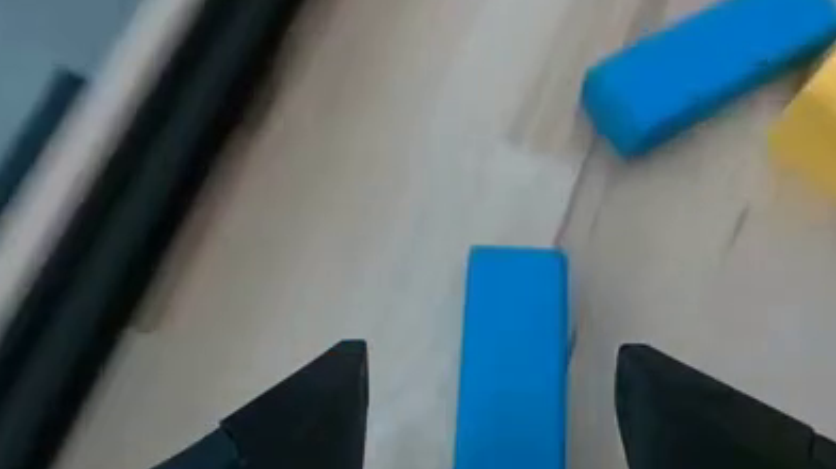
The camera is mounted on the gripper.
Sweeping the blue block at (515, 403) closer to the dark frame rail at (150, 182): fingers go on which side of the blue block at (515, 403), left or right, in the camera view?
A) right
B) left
A) right
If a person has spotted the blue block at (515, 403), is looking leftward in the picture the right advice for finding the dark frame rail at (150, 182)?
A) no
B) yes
B) yes
